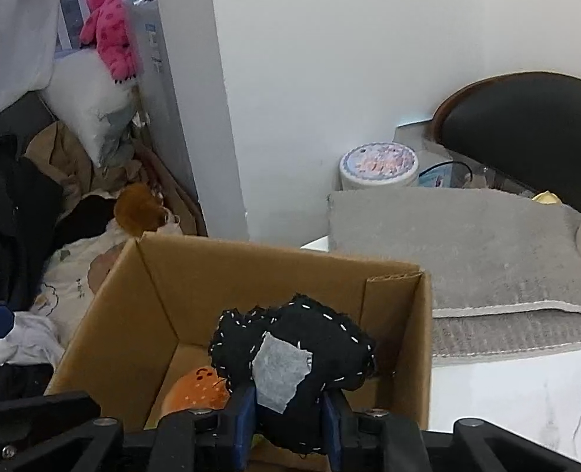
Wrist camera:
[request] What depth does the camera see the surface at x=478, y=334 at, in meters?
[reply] 0.277m, roughly.
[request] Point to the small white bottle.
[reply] No small white bottle in view, so I can't say.
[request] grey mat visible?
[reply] yes
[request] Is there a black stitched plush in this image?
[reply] yes
